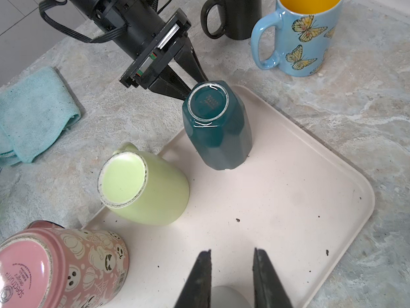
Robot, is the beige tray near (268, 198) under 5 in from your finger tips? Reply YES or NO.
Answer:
NO
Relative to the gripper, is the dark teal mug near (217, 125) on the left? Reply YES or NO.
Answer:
YES
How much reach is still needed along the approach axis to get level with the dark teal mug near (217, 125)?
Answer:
0.164 m ahead.
